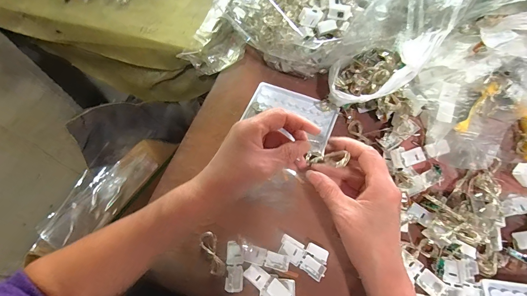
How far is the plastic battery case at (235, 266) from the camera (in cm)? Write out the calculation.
Opposite edges: (235, 241), (232, 293)
True size ≈ 6.0 cm
Size in pixels = √((235 - 232)² + (293 - 241)²) = 52 px
Focal length ≈ 280 px
Distance from the camera = focal length · true size / size in pixels = 280 · 6.0 / 52 = 32.3 cm
